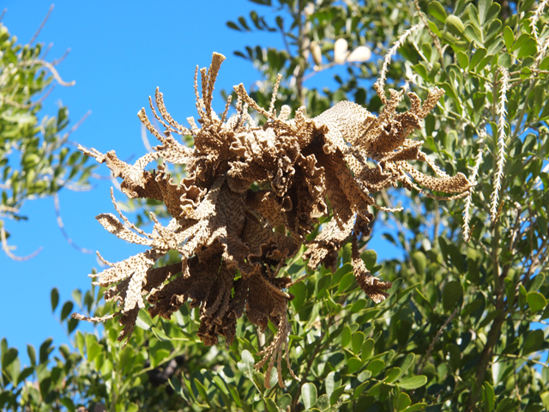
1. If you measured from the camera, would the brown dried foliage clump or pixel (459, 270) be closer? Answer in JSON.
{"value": "brown dried foliage clump"}
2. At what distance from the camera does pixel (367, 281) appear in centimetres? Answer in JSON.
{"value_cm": 73.9}
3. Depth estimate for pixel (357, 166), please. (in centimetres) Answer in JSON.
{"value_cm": 70.5}
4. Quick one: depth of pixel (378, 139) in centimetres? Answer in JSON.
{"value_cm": 71.7}
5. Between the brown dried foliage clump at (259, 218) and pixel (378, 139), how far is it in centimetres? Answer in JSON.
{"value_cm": 12.0}
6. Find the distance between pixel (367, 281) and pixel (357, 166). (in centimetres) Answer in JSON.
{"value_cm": 10.3}
